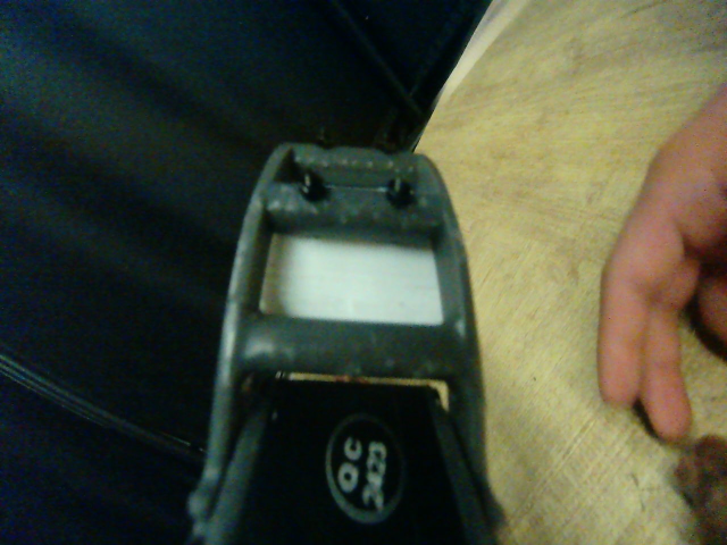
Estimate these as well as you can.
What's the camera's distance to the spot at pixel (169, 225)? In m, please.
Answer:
0.492
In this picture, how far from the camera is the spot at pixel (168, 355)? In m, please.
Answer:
0.514
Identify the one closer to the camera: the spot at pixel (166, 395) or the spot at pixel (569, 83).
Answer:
spot at pixel (569, 83)
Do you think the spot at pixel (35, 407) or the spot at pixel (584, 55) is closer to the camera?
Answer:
spot at pixel (584, 55)
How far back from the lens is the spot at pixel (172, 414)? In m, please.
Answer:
0.526
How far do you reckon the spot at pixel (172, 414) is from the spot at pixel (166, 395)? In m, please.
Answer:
0.037
